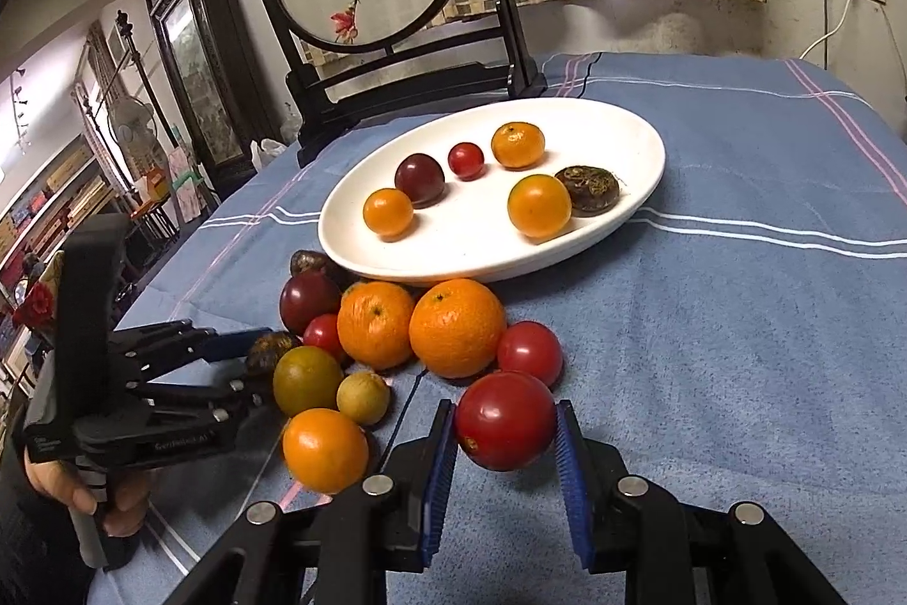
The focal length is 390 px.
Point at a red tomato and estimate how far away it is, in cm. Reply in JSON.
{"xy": [505, 417], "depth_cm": 10.5}
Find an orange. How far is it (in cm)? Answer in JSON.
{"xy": [459, 322], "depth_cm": 16.4}
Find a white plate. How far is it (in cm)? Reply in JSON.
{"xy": [466, 235], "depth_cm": 25.3}
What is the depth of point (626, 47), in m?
0.875
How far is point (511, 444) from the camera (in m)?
0.104
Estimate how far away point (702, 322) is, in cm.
17.1
